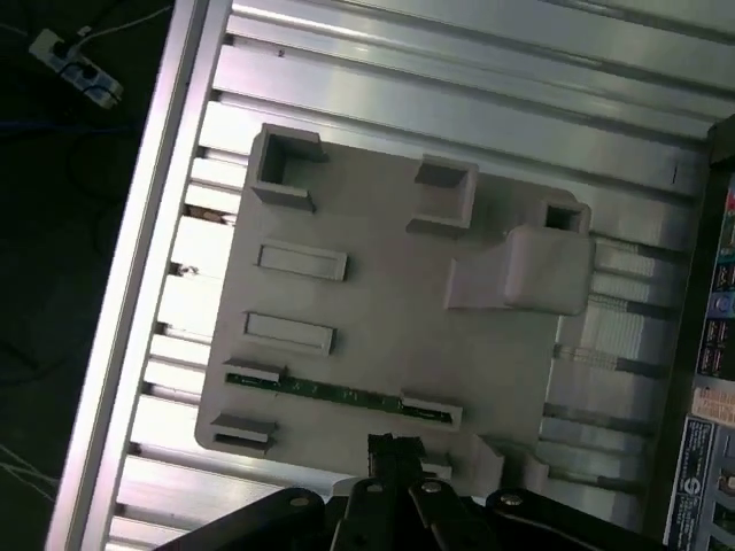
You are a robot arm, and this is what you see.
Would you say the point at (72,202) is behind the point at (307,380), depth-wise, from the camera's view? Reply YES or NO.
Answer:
YES
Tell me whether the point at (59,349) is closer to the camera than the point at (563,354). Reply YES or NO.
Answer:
NO
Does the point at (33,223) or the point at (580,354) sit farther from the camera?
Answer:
The point at (33,223)
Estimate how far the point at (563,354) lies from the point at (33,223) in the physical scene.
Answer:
125.0 cm
